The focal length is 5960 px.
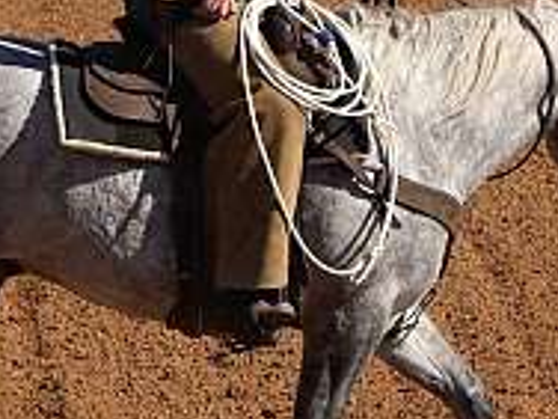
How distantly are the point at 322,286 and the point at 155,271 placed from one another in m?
0.55

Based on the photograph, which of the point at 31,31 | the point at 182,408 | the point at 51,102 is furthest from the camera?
the point at 31,31

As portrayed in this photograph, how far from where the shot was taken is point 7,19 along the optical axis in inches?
1378

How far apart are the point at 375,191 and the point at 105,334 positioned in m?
6.47

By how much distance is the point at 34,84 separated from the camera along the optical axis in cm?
1957

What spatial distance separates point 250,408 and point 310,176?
190 inches

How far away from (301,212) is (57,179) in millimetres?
816

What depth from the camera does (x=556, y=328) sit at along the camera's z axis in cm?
2626

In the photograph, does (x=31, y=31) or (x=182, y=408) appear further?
(x=31, y=31)

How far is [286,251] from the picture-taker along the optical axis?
19.4 meters

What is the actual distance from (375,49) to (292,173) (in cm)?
88

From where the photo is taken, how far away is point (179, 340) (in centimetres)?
2571

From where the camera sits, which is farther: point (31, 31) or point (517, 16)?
point (31, 31)

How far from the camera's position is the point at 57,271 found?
19.9 meters

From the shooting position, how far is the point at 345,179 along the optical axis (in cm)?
1961

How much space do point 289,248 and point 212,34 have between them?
82 centimetres

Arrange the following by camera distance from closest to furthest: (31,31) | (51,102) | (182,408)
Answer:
(51,102), (182,408), (31,31)

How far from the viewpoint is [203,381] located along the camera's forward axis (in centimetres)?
2488

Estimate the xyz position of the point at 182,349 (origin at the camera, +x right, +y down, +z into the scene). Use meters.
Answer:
(-0.41, 0.60, 25.57)

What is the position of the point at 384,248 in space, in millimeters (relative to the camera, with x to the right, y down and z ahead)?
(347, 127, 19638)

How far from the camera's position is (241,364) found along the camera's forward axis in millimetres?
25188

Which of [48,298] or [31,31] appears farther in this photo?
[31,31]

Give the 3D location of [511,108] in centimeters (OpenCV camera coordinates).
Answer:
(79, -34, 2017)
